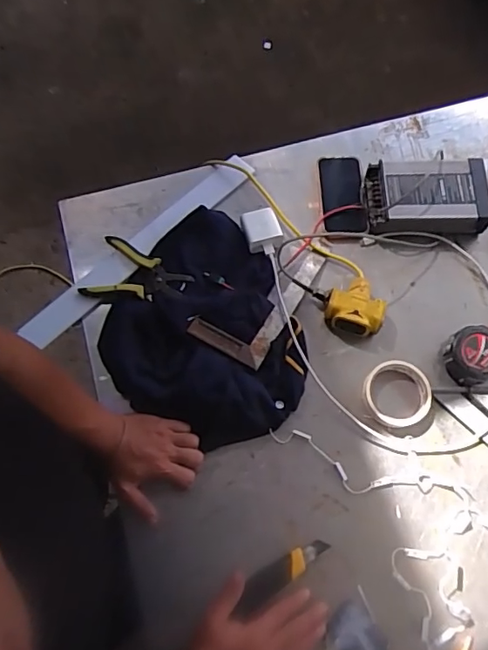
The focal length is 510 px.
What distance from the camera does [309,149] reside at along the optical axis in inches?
34.83

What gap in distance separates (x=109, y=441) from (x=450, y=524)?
46.1 cm

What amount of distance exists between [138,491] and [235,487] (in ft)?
0.424

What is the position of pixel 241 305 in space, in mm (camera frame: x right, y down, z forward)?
(-3, -29, 752)

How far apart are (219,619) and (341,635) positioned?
0.505 feet

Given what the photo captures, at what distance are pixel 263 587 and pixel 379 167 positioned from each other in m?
0.643

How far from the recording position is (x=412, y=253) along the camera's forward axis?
0.815 metres

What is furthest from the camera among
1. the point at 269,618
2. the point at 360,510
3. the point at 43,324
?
the point at 43,324

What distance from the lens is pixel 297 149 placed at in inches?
34.93

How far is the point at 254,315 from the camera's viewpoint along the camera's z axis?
0.743 metres

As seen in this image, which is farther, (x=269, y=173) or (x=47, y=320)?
(x=269, y=173)

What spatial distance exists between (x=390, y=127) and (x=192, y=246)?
426mm

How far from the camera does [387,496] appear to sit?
2.246 ft

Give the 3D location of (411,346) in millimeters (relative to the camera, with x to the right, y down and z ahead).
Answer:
(252, 32, 764)

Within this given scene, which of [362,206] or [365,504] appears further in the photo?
[362,206]

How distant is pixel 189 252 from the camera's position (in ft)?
2.588

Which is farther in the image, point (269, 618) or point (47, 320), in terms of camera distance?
point (47, 320)

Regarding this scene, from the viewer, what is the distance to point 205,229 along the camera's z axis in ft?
2.638

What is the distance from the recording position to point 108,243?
2.714 ft

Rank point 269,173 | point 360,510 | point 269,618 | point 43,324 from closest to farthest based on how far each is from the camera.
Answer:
1. point 269,618
2. point 360,510
3. point 43,324
4. point 269,173

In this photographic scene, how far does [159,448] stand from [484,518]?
442 millimetres

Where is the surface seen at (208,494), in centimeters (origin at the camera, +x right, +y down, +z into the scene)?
(-4.8, 22.9, 68.6)

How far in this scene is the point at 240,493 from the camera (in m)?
0.690
